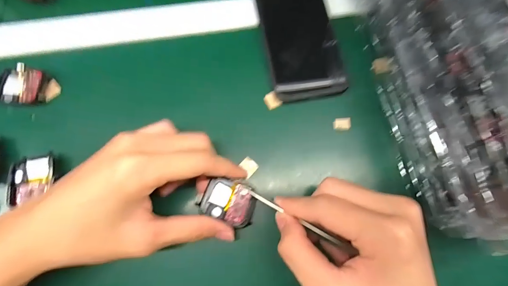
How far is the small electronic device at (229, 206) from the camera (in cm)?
21.7
